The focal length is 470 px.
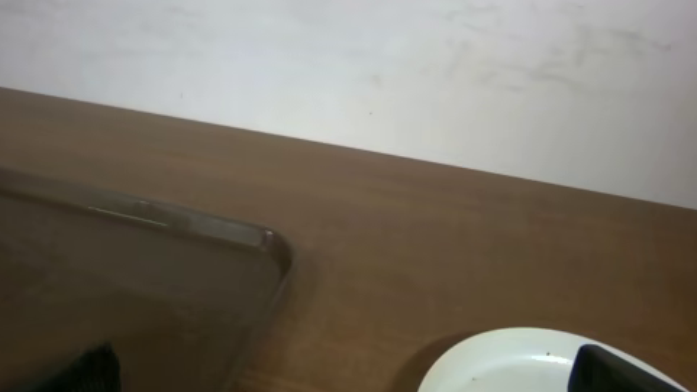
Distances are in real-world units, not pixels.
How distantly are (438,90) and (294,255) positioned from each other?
0.296 metres

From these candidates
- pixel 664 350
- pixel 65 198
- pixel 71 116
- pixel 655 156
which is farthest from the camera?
pixel 71 116

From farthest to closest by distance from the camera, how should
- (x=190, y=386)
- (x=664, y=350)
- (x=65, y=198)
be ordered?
(x=65, y=198) > (x=664, y=350) > (x=190, y=386)

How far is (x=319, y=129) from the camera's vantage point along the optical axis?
2.071ft

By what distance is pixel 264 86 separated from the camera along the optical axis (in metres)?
0.617

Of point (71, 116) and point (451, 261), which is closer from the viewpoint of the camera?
point (451, 261)

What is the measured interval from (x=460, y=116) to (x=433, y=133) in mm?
39

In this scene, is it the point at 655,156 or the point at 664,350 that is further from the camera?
the point at 655,156

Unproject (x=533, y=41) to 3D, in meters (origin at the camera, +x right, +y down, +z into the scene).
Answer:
(0.210, -0.176, 0.533)

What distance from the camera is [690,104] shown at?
20.98 inches

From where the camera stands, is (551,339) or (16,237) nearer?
(551,339)

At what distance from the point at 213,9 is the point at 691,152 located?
0.603m

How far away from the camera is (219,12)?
582 millimetres

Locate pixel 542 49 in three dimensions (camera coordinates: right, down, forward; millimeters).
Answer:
(221, -167, 536)

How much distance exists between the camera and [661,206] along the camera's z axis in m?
0.584

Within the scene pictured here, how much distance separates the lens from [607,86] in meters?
0.540

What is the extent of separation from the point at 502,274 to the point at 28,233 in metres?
0.412

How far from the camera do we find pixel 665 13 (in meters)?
0.497

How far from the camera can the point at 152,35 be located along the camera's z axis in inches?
24.13

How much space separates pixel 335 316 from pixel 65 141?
1.386 ft

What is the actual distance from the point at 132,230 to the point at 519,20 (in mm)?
460

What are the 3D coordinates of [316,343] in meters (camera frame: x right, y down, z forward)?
(-0.022, 0.102, 0.325)

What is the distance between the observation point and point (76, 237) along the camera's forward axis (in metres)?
0.396
